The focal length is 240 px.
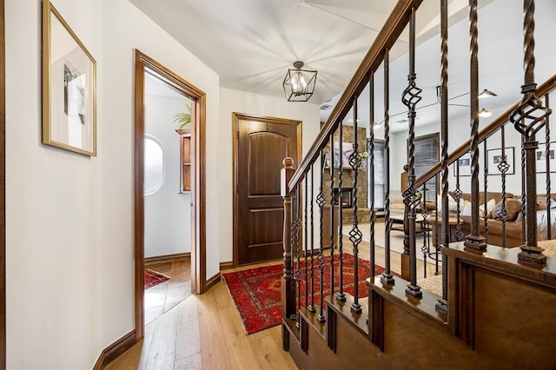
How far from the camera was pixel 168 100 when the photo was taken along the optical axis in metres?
3.39

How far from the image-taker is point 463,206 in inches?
160

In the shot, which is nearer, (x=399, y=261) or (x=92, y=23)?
(x=92, y=23)

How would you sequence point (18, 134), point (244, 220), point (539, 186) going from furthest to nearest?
point (539, 186) > point (244, 220) > point (18, 134)

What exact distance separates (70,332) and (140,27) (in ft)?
6.28

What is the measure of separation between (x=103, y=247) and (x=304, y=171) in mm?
1279

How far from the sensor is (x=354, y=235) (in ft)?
3.40

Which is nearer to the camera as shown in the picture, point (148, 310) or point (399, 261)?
point (148, 310)

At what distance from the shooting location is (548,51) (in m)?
2.77

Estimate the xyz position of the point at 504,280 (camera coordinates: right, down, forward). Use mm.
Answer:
(486, 206, 520)

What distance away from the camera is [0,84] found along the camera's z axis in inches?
29.4

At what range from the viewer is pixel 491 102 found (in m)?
4.79

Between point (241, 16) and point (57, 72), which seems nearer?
point (57, 72)

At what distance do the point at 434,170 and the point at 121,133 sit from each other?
2.24 m

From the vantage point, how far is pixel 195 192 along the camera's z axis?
238cm

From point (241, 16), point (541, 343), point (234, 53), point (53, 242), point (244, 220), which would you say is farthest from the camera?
point (244, 220)

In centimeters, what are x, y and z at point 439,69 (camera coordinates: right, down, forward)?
(215, -154, 323)

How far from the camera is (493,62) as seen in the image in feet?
10.1

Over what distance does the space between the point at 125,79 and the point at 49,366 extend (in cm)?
158

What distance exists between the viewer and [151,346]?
161 cm

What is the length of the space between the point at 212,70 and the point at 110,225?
1.85 meters

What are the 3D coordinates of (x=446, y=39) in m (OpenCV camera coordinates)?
(0.45, -0.39, 0.65)

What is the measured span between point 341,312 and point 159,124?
3323 millimetres
